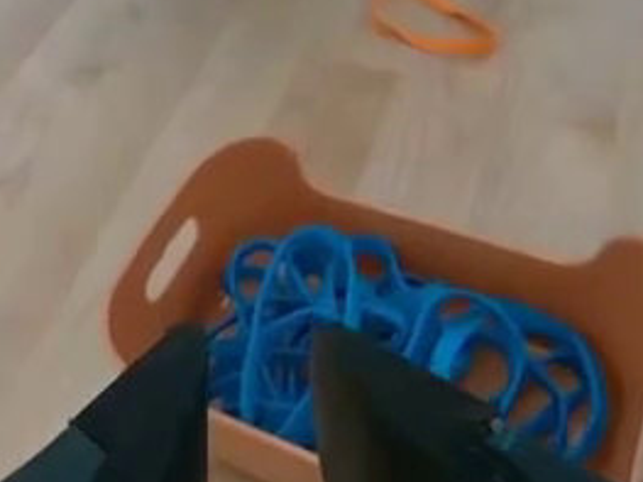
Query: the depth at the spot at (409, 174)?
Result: That's 0.340 m.
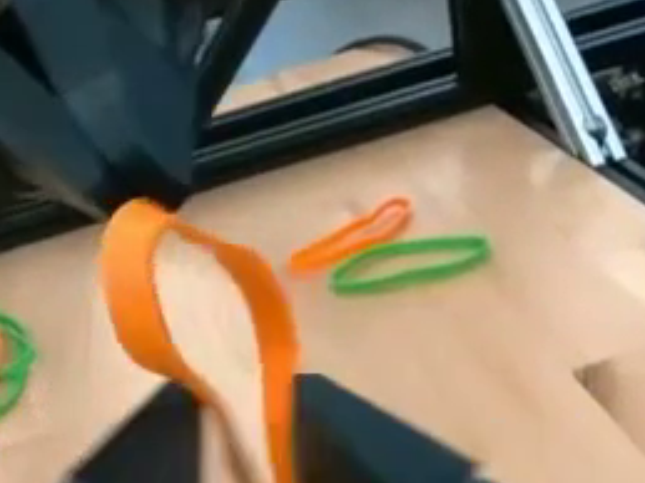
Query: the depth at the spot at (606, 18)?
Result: That's 0.583 m.
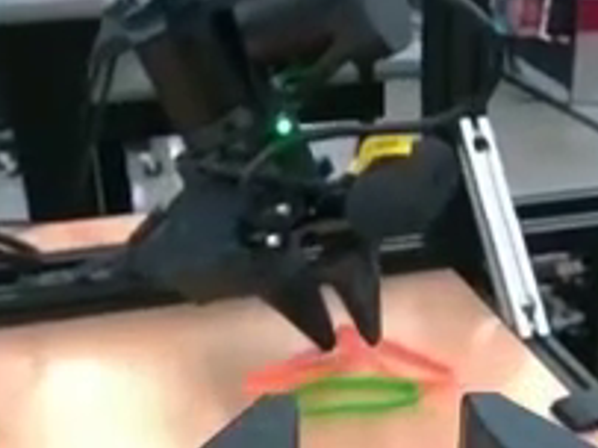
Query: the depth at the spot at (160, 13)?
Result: That's 0.466 m.
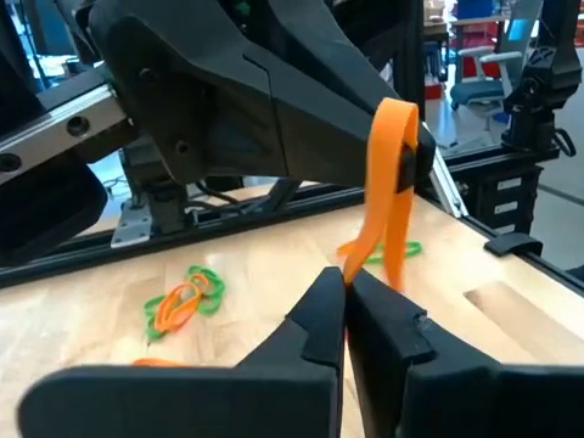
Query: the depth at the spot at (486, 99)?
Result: That's 2.874 m.
